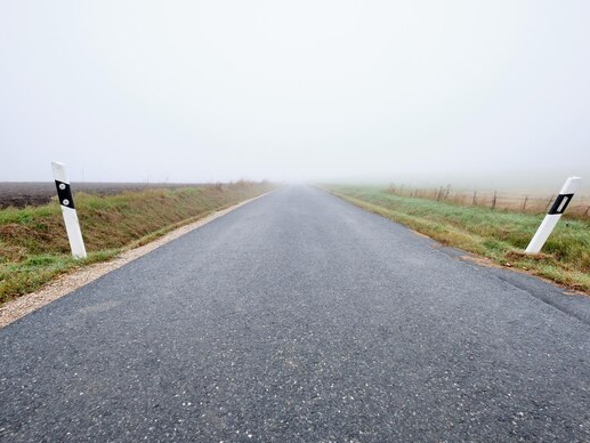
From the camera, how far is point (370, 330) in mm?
2841

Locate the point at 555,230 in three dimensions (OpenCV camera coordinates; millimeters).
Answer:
(7458, 247, 7742)

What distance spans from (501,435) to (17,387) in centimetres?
311

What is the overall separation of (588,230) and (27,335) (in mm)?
11896

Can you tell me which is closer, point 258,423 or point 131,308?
point 258,423

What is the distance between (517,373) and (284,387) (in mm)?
1797

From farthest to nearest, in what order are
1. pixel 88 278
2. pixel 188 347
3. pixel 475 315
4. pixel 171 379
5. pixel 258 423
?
pixel 88 278
pixel 475 315
pixel 188 347
pixel 171 379
pixel 258 423

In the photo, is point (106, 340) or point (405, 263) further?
point (405, 263)

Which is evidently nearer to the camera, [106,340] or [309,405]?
[309,405]

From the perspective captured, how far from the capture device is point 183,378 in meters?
2.23

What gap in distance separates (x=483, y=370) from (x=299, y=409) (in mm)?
1487

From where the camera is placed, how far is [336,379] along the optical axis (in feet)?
7.10

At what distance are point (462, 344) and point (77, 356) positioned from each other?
3281 millimetres

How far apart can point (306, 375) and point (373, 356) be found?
0.61 metres

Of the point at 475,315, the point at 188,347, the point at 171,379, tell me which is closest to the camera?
the point at 171,379

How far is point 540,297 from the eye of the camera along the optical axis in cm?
357

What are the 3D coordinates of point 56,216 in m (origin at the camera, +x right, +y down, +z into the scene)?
(-5.72, -0.13, 7.59)

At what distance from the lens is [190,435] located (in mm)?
1726

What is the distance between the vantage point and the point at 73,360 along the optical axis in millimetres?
2495

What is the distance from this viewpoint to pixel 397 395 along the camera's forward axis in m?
1.97

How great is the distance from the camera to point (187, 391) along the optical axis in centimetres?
209

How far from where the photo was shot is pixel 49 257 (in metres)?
5.46

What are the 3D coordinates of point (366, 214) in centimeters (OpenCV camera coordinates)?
(329, -34, 1286)
